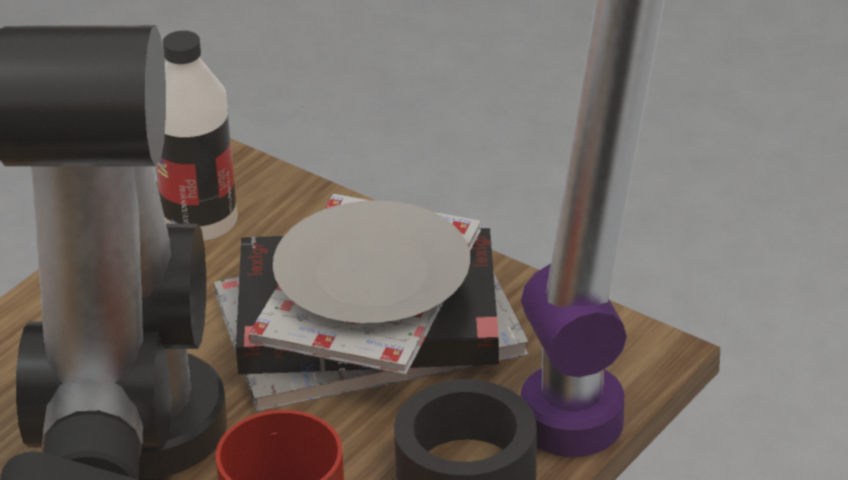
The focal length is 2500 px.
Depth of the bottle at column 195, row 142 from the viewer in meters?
2.03 meters
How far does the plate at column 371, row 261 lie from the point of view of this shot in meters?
1.97 meters
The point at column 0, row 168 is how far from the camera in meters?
3.30 meters
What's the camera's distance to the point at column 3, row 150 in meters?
1.59 meters
